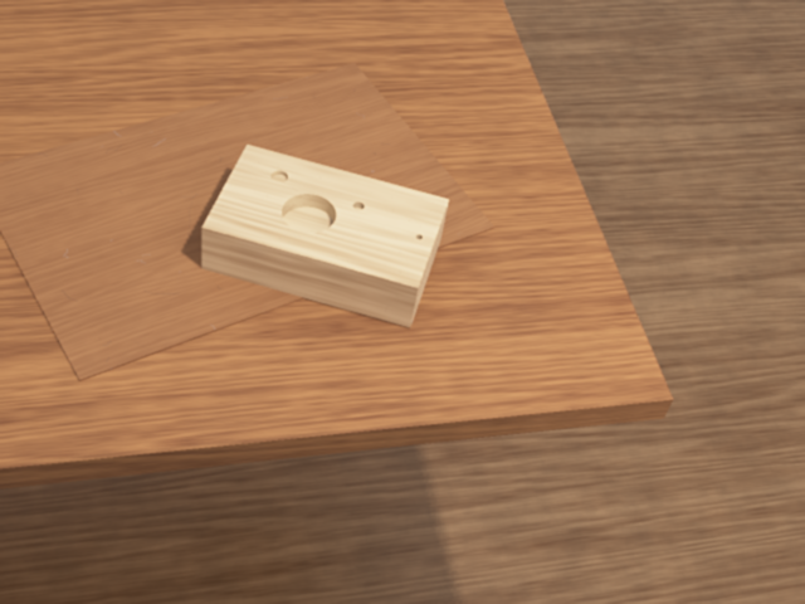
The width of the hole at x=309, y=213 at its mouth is 0.040 m.
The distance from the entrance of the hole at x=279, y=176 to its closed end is 0.004 m.
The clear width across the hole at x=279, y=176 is 0.013 m.
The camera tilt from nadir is 42 deg.
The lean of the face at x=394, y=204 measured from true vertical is 90 deg.
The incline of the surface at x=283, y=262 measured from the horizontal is 90 deg.
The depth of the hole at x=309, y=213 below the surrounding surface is 0.014 m.
